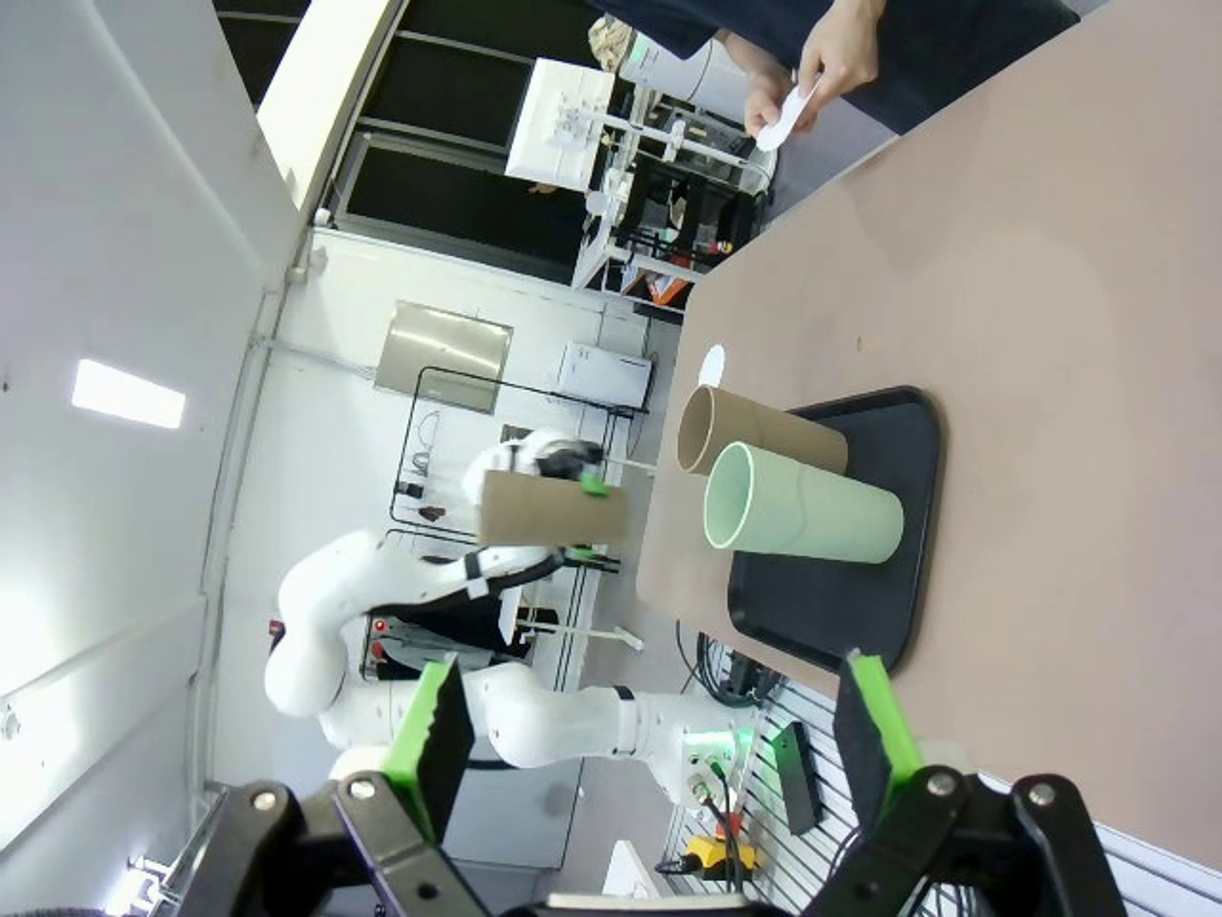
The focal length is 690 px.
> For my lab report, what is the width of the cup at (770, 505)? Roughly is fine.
Looks like 7 cm.
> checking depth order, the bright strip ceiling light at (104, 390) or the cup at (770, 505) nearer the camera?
Closer: the cup
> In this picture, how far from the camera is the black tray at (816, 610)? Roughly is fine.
Close to 67 cm.
